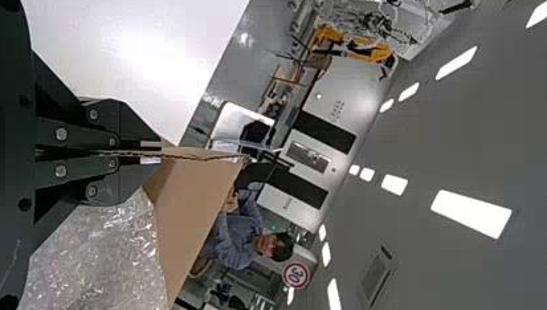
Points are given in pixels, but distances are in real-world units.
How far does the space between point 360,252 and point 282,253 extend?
12.435 feet

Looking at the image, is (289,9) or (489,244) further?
(289,9)

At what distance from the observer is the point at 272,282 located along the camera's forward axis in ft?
34.68

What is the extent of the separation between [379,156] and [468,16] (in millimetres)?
3492

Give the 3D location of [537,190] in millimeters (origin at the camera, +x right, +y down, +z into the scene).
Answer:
(1999, 267, 2139)

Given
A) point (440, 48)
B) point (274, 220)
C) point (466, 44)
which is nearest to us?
point (466, 44)

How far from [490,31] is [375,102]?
5.57 m

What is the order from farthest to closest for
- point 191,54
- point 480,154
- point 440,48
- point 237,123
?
point 440,48 > point 480,154 > point 237,123 > point 191,54

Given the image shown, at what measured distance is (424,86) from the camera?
629.7 centimetres

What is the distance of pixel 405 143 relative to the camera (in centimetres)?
573.8

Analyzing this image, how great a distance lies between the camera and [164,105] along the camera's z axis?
18.45 inches

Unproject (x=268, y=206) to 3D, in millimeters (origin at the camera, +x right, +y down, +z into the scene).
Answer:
(-198, 1938, 10903)

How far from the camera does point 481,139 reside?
3.20m

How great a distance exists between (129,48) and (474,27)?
6.34m

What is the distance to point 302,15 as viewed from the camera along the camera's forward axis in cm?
409.3

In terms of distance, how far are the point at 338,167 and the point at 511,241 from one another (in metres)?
8.25

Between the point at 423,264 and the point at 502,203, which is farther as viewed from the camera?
the point at 423,264

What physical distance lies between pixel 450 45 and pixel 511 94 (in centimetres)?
337.3

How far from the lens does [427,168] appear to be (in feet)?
13.86

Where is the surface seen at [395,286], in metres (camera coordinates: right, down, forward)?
(1.473, 1.597, 3.440)

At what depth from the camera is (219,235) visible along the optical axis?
67.94 inches

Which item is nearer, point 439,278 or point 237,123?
point 237,123

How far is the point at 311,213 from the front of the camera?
10.57 metres
